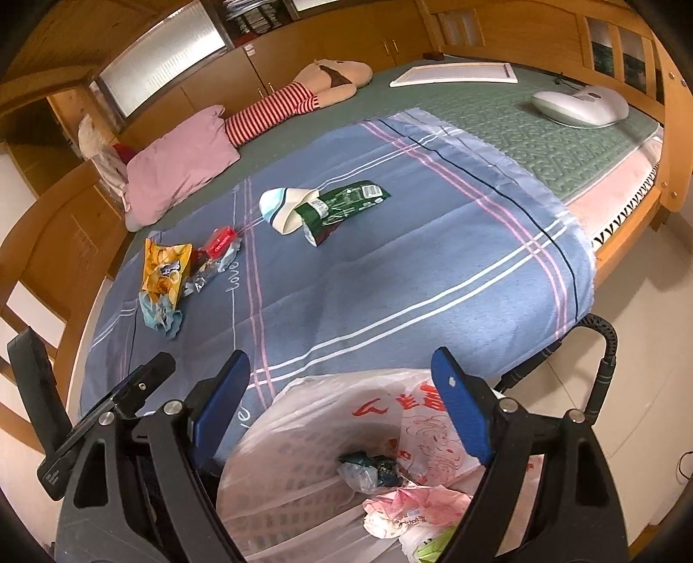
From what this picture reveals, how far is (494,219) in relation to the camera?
28.2cm

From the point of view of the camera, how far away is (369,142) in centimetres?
52.5

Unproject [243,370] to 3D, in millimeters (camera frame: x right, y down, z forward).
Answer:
(-41, 37, 101)

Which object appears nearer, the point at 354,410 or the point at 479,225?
the point at 354,410

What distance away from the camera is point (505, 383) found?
35.9cm

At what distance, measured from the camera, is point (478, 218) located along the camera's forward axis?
293mm

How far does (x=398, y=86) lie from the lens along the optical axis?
32.16 inches

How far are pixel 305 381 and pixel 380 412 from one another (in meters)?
0.070

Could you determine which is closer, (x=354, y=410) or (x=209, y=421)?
(x=209, y=421)

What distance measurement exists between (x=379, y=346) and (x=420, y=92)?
2.792ft

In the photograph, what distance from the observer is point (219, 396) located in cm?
7.9

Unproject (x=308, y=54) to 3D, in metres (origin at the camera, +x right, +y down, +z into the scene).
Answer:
(-0.186, -1.226, 1.039)

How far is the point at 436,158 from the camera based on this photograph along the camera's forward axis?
0.404m

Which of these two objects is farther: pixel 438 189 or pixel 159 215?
pixel 159 215

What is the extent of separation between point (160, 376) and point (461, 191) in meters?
0.403

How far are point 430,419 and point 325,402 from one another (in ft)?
0.285

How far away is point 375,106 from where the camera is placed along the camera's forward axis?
2.327 feet

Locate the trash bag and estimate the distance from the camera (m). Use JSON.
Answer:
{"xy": [329, 433], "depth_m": 0.229}
